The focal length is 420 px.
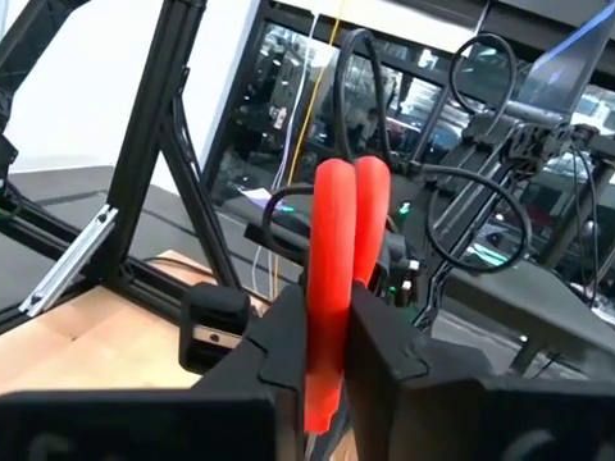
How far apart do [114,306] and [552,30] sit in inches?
131.99

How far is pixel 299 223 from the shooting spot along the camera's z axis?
2.735 ft

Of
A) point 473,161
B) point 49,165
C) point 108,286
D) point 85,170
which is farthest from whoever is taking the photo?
point 85,170

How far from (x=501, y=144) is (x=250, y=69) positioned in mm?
3194

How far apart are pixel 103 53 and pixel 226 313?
297.6 centimetres

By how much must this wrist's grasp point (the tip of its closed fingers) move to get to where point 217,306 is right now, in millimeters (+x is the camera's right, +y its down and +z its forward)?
(-60, 28, 144)

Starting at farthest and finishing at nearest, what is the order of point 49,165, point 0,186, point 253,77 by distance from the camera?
point 253,77 > point 49,165 > point 0,186

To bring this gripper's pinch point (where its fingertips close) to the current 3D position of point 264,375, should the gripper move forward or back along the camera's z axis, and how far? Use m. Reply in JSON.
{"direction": "back", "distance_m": 0.049}

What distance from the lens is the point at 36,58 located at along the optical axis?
552mm

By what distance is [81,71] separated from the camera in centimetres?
259.8

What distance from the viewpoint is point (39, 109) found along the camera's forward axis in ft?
8.258

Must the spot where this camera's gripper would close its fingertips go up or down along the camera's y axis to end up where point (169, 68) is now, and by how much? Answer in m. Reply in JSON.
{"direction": "up", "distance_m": 0.199}

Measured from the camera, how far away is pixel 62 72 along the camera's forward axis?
99.32 inches

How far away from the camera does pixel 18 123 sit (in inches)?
96.92

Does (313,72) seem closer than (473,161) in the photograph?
No

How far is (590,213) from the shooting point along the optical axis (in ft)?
3.687

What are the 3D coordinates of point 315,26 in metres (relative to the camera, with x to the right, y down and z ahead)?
(0.058, -1.514, 3.073)

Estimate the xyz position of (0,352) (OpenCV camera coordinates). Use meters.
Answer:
(-0.282, 0.112, 0.361)

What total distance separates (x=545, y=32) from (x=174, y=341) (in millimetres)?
3316

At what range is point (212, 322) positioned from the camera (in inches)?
10.16

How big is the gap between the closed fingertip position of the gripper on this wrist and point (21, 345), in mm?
397

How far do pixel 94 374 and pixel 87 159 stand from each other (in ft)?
9.559

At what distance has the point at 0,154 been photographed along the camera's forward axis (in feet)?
1.764

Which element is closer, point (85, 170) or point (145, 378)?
point (145, 378)

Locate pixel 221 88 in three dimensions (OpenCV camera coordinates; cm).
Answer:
(-69.0, -112.6, 326.0)

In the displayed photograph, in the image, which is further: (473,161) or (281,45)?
(281,45)

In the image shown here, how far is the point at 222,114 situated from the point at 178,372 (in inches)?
125.04
